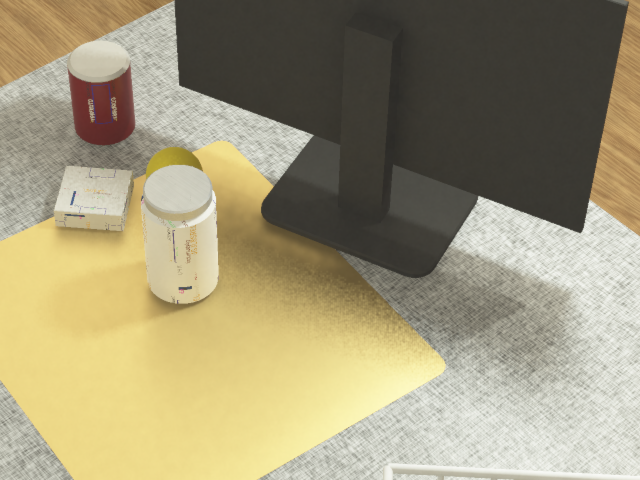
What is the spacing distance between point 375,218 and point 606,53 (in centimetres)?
38.9

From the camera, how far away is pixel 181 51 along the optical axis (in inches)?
74.18

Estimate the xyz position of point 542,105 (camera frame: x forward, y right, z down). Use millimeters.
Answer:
(1677, 230, -139)

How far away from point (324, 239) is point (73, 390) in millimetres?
341

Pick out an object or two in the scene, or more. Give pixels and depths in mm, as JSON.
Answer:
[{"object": "can", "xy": [101, 93], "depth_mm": 1904}, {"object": "monitor", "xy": [414, 109], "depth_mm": 1768}]

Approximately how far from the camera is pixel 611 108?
3.147m

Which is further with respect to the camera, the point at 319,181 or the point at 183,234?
the point at 319,181

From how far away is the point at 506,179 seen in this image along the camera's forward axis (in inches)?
69.74

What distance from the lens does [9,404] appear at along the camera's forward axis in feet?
5.573

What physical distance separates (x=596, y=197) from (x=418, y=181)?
3.688 feet

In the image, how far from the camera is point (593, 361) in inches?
69.09

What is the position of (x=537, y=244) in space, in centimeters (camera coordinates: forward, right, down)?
(187.3, 25.1, 0.5)

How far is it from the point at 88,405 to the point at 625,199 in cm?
152.8

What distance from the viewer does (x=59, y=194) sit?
6.148 feet

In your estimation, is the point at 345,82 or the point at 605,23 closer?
the point at 605,23

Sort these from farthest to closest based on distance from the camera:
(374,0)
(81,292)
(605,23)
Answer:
(81,292)
(374,0)
(605,23)

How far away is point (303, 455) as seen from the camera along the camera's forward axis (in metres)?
1.662

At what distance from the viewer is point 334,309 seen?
70.76 inches
